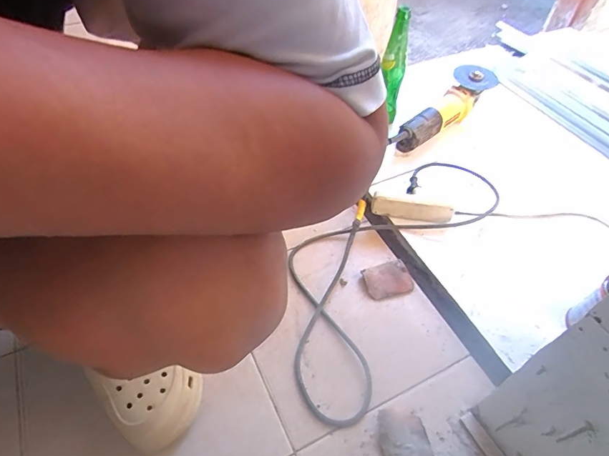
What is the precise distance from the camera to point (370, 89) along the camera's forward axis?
20.7 cm

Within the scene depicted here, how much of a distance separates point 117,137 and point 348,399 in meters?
0.513

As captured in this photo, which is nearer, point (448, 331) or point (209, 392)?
point (209, 392)

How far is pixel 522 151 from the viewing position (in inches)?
41.07

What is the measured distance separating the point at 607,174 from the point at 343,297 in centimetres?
65.7

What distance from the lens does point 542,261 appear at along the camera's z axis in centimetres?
67.2

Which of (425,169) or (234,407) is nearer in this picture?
(234,407)

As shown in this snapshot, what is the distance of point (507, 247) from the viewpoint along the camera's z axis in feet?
2.301

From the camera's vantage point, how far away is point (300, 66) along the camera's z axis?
7.25 inches

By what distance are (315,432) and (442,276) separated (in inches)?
12.27

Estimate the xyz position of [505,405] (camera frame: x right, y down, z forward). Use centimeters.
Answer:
(23.8, 21.0, 45.6)

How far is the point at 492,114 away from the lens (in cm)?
109.7

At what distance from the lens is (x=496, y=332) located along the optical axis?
0.580 meters

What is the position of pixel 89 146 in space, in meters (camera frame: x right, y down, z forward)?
(-0.059, -0.022, 0.114)

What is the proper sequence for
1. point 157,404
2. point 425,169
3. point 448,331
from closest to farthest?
point 157,404 < point 448,331 < point 425,169

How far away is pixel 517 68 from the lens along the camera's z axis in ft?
3.381

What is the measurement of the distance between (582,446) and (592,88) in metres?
0.891

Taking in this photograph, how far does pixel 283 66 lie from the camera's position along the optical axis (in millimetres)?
182

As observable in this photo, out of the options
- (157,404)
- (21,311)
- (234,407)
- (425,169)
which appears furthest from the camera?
(425,169)

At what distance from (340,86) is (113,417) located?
18.60 inches

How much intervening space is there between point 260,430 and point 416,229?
16.24 inches

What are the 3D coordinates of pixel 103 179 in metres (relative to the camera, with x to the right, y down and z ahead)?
(-0.058, -0.014, 0.119)

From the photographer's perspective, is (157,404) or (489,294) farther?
(489,294)
